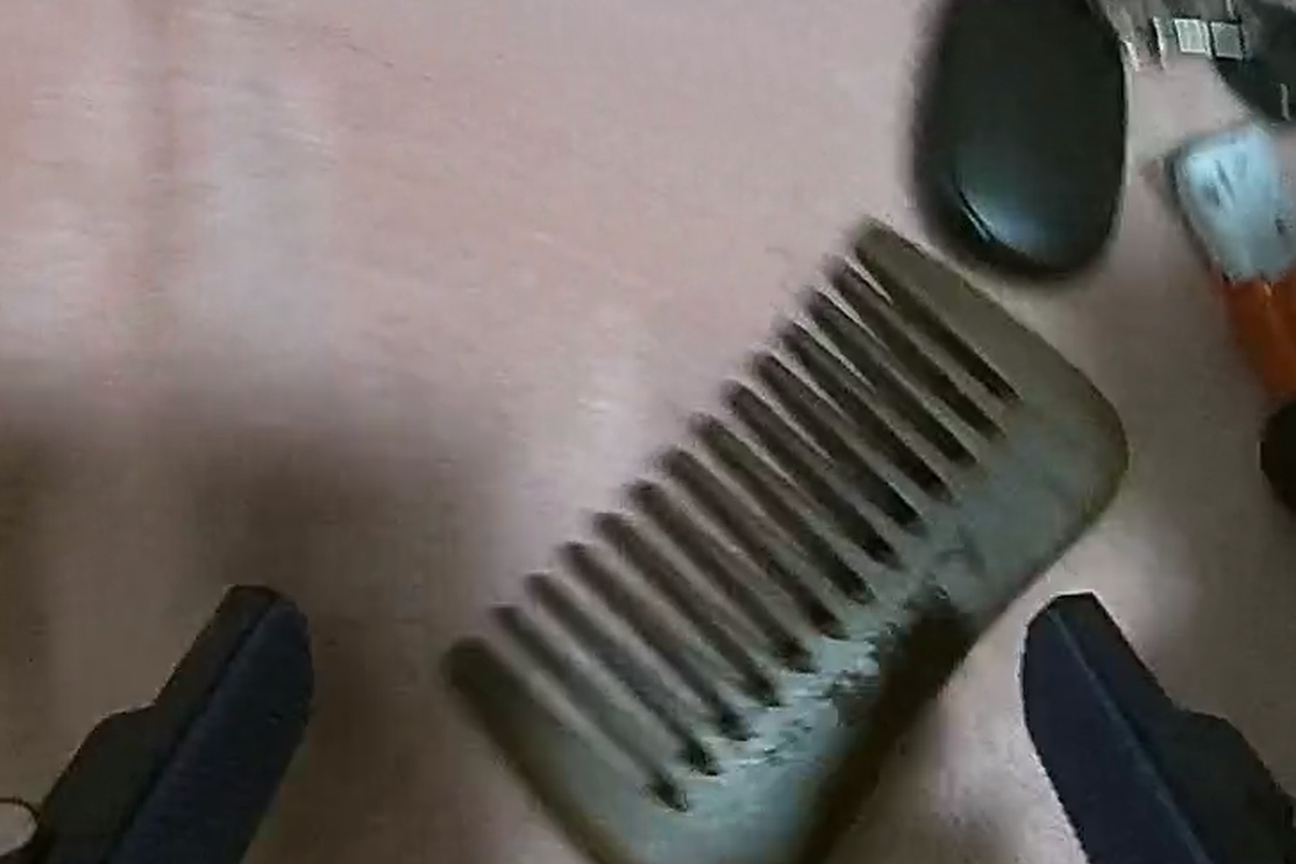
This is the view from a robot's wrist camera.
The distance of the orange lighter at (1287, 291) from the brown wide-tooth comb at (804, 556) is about 91 mm.
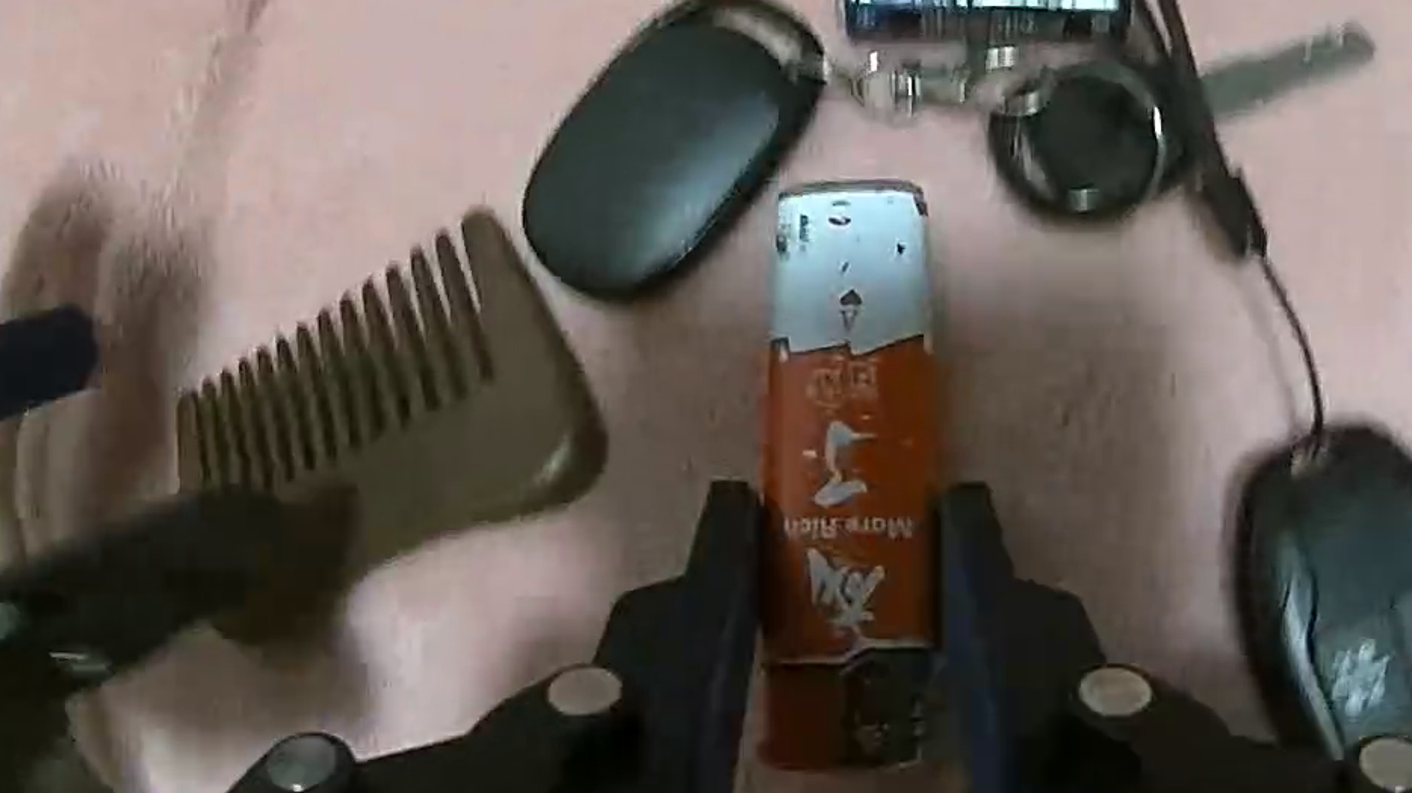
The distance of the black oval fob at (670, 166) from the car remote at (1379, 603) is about 120 mm.
